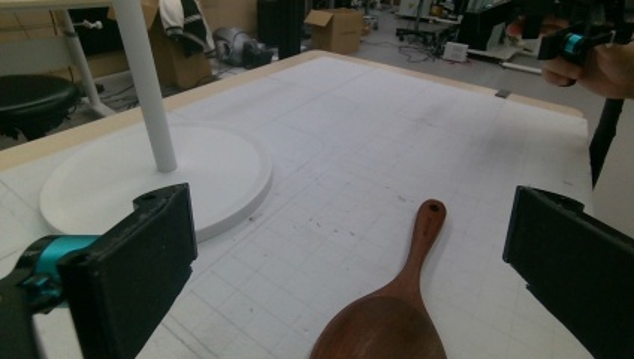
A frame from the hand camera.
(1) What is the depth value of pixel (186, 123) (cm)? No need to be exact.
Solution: roughly 40 centimeters
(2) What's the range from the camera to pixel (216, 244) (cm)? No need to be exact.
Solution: roughly 26 centimeters
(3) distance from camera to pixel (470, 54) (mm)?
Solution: roughly 3204 millimeters
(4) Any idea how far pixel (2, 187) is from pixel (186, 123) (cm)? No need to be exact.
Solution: roughly 18 centimeters
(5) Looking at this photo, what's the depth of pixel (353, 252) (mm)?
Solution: roughly 260 millimeters
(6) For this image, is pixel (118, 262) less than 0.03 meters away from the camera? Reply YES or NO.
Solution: NO
